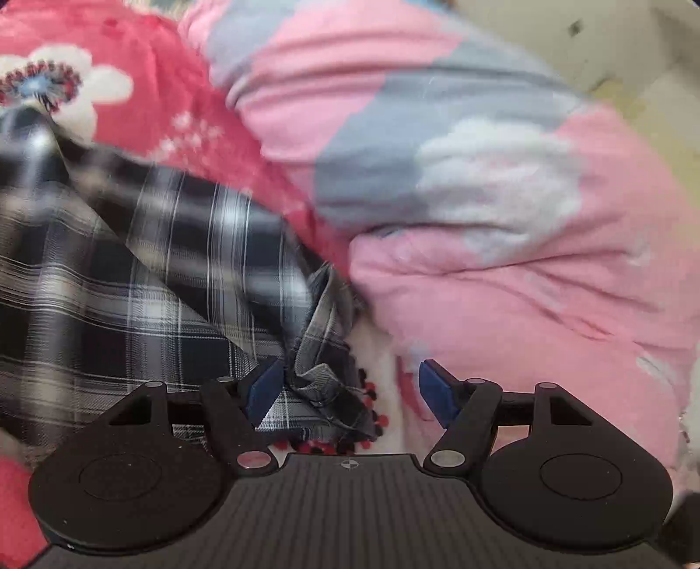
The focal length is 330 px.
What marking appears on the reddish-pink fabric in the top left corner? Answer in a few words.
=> A large white flower
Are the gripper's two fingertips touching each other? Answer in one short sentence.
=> No, there is a gap between them.
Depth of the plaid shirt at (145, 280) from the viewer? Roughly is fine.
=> The plaid shirt at (145, 280) is at a depth of 7 in.
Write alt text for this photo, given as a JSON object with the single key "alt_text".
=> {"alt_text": "A black gripper with blue-grey fingertips in front of a dark plaid garment on floral bedding, beside a bunched pink and grey blanket"}
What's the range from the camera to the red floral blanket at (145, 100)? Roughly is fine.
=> The camera is separated from the red floral blanket at (145, 100) by 10 in.
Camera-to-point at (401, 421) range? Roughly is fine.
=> The distance between the camera and the point at (401, 421) comes out to 10 in.
